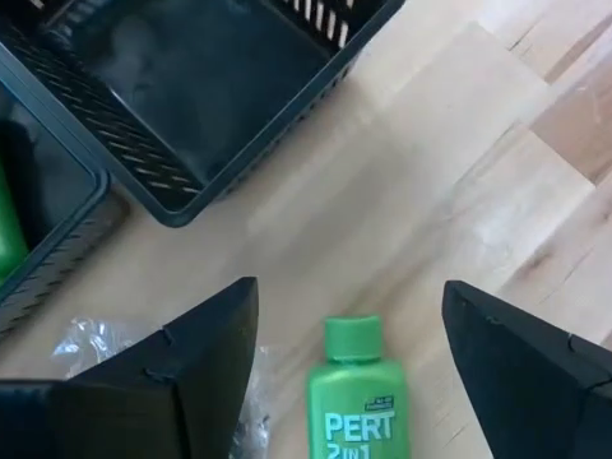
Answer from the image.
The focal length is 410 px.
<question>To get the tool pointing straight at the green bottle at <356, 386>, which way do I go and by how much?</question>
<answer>0.6 cm to the right and 4.7 cm down, then it's aligned.</answer>
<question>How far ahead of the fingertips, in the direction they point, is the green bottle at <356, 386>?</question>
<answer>Around 2.4 cm forward.</answer>
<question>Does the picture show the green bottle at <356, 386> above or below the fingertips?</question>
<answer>In the picture, the green bottle at <356, 386> is below the fingertips.</answer>
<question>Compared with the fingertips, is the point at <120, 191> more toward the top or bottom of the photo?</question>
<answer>The point at <120, 191> is nearer the top of the photo than the fingertips.</answer>
